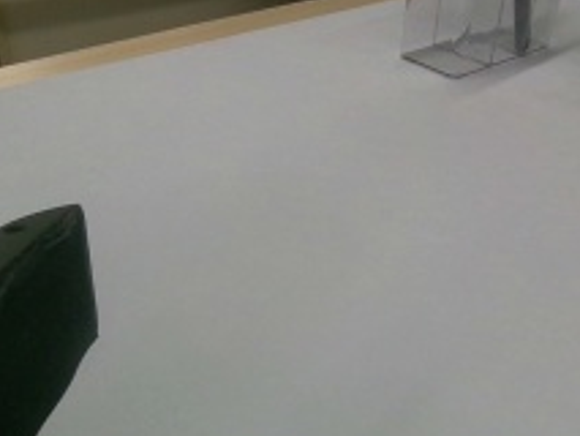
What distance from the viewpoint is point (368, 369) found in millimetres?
216

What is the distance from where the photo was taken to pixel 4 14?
54.21 inches

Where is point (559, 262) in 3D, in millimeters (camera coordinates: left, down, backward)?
(-122, 20, -265)

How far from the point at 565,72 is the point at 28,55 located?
1.36 metres

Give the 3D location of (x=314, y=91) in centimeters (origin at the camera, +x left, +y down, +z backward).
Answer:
(-1.7, -8.9, -41.1)

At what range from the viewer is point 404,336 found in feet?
0.75

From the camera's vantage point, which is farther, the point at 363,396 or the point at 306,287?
the point at 306,287

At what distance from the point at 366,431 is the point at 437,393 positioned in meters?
0.03

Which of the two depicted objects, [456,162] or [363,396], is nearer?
[363,396]

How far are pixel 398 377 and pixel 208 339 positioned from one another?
0.07 metres

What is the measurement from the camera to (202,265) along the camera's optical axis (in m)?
0.26

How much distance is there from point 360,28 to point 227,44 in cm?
12.4

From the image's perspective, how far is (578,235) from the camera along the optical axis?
0.28 m

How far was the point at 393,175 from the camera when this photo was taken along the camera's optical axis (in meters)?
0.32

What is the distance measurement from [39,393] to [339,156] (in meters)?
0.27

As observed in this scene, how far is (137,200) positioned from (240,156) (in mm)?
66

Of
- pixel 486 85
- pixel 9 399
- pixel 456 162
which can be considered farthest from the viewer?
pixel 486 85

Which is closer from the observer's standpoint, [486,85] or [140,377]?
[140,377]

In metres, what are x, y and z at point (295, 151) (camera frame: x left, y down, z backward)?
(-0.003, -0.039, -0.343)

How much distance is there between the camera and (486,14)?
0.41m

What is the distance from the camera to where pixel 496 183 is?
1.039ft

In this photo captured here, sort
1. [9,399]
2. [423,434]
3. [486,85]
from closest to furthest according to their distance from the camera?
[9,399]
[423,434]
[486,85]

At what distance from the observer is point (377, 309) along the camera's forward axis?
241mm
